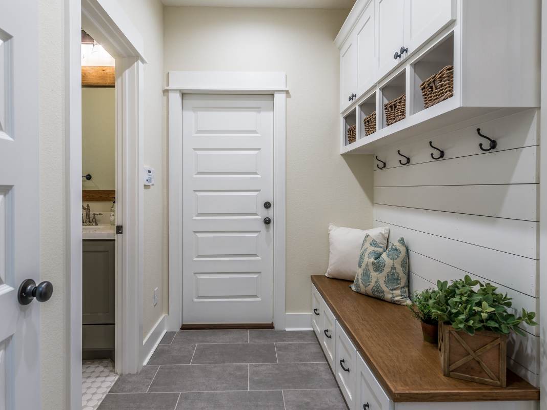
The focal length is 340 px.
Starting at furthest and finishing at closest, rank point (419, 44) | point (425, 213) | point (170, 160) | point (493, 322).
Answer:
point (170, 160) → point (425, 213) → point (419, 44) → point (493, 322)

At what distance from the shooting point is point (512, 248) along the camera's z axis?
1.31 m

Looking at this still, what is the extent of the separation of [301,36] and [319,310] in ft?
7.27

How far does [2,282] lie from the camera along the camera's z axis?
34.9 inches

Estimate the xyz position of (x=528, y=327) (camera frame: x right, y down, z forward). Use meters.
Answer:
(0.94, 0.45, 1.25)

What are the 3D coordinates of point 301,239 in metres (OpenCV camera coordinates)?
(0.24, 0.29, 2.89)

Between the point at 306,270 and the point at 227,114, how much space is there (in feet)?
4.85

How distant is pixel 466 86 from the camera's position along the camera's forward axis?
47.8 inches

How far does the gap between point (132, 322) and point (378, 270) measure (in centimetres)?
156

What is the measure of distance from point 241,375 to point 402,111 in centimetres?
180

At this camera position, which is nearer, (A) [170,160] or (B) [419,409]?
(B) [419,409]

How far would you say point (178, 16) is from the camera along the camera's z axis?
280 cm

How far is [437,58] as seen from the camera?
5.04ft

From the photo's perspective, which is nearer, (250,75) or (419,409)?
(419,409)

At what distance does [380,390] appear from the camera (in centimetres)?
132

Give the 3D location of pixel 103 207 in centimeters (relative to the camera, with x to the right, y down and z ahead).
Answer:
(-139, 2, 283)

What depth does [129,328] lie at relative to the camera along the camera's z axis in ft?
6.97

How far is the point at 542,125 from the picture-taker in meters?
1.18

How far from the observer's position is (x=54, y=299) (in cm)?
119

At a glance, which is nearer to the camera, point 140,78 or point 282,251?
point 140,78

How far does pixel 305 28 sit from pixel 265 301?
231 cm

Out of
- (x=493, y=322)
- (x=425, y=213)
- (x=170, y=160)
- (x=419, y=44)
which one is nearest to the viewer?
(x=493, y=322)

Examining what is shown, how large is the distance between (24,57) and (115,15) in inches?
38.2
